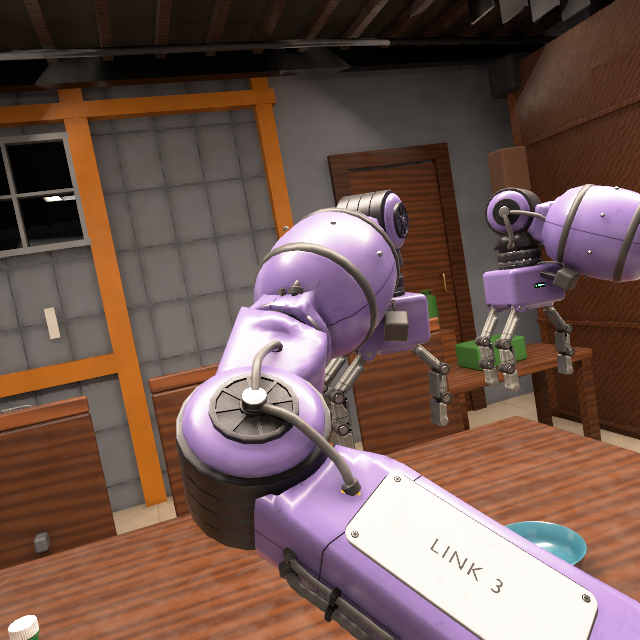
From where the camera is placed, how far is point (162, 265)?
377.9 centimetres

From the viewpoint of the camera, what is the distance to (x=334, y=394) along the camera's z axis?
58.4 cm

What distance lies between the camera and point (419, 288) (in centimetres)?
439.4

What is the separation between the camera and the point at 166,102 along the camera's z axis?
3.667m

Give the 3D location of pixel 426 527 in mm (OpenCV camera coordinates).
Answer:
(58, 113, 296)

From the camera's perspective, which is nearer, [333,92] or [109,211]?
[109,211]

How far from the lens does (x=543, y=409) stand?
3.248 m

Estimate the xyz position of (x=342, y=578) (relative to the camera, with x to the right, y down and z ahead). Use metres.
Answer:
(0.012, 0.137, 0.288)

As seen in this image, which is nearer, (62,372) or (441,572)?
(441,572)

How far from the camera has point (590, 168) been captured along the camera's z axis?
333.7 cm

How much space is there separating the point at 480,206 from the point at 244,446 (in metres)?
4.599

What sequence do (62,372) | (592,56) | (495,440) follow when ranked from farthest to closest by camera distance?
(62,372), (592,56), (495,440)

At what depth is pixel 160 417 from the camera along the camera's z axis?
6.691 feet

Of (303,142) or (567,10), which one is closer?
(567,10)

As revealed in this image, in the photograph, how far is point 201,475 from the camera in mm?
311

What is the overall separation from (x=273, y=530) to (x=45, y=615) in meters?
1.109

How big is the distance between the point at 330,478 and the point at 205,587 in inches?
38.29

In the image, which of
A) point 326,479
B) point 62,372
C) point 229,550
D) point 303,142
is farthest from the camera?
point 303,142

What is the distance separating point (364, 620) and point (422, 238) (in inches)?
167.63

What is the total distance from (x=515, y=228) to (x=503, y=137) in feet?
14.054

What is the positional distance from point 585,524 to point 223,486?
41.75 inches

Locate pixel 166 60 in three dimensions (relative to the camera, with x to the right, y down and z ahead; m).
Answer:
(-0.990, -1.674, 3.506)

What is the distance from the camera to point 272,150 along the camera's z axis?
154.19 inches
